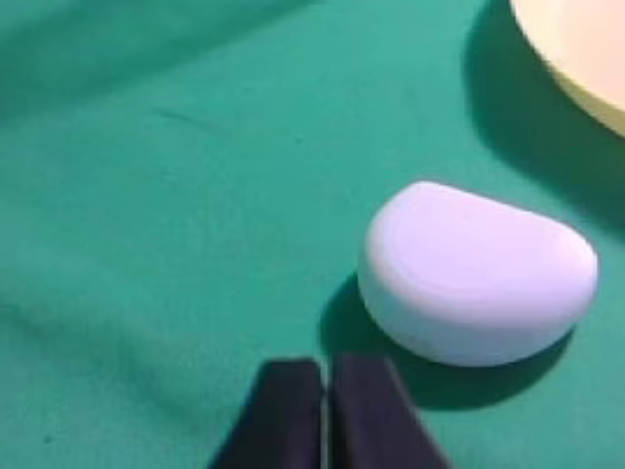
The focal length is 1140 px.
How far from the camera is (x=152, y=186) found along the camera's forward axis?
369 millimetres

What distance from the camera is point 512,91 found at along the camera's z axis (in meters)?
0.360

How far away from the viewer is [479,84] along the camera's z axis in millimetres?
366

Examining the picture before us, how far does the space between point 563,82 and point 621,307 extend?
0.077 metres

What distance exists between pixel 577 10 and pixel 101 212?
16.9 cm

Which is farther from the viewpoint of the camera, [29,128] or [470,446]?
[29,128]

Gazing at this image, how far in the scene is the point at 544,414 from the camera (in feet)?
0.906

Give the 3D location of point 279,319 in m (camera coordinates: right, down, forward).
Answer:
(-0.009, 0.023, 0.317)

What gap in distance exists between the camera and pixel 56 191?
37.9 cm

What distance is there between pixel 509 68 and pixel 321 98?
0.206 ft

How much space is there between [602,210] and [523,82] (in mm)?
63

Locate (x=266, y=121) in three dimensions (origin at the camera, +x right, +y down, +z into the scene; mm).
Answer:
(-16, -38, 379)

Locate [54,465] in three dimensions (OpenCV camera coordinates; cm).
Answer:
(-6.7, 5.9, 30.2)

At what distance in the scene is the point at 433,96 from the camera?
0.367 meters

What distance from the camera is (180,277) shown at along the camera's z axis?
33.7 cm

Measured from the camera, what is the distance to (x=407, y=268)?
28.0 centimetres

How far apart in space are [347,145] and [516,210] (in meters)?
0.078

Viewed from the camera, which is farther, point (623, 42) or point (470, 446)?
point (623, 42)

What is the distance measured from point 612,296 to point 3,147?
0.219 m

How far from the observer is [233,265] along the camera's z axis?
33.6cm

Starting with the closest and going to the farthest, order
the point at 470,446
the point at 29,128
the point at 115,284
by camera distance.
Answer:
the point at 470,446 < the point at 115,284 < the point at 29,128

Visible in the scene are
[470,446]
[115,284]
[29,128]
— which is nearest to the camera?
[470,446]
